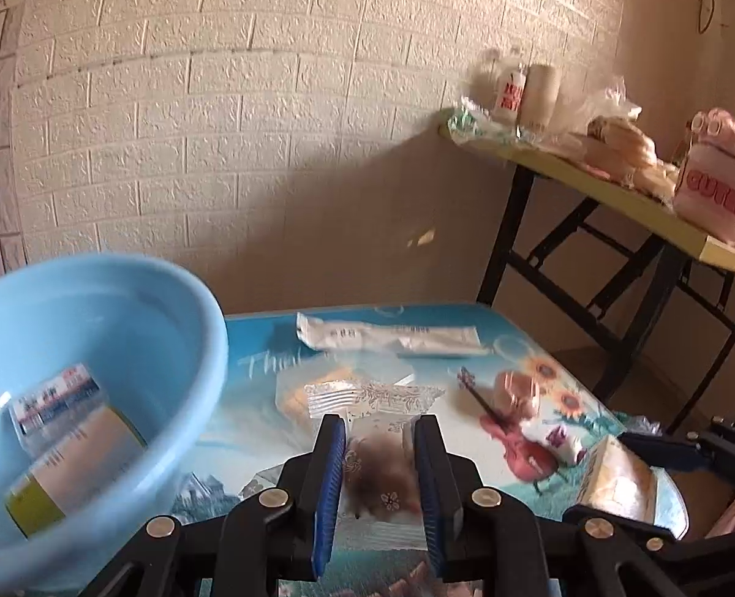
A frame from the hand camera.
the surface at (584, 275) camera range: 106.7 centimeters
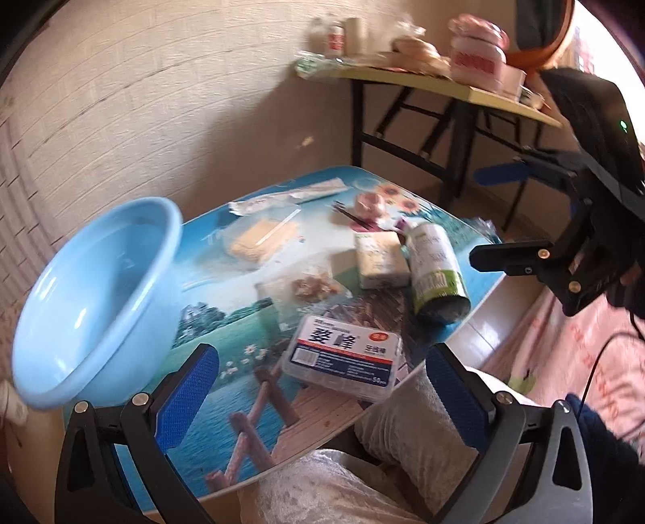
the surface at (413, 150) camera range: 103.2 centimeters
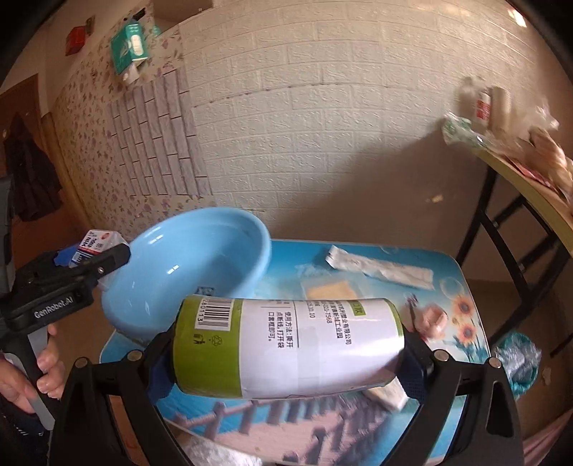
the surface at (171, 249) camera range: 35.9 centimeters
